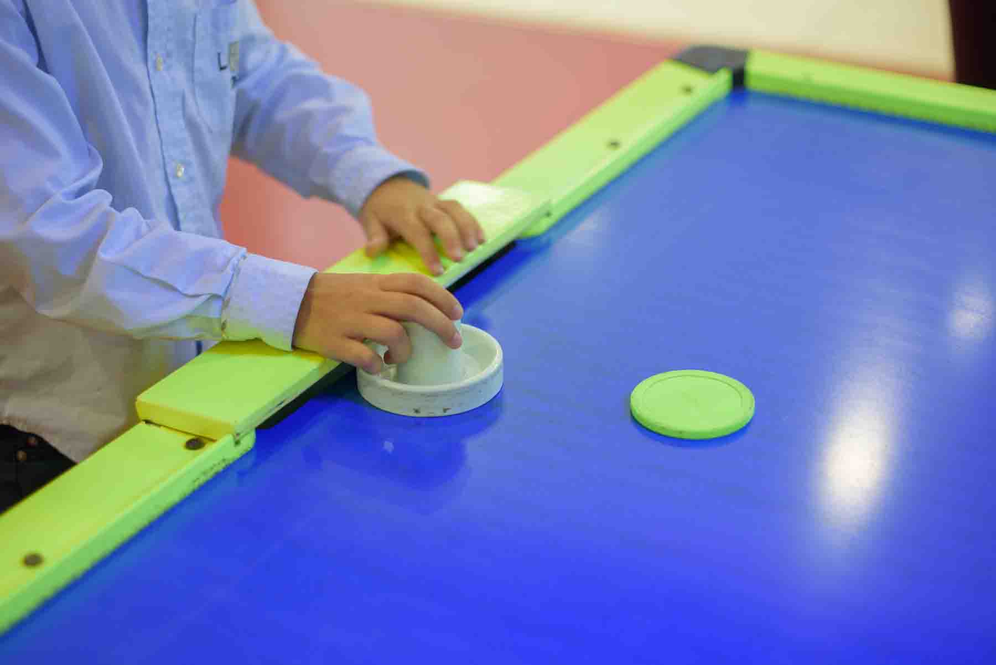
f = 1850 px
the green puck span ... 0.08 metres
the green puck distance from lens ... 1.23 metres
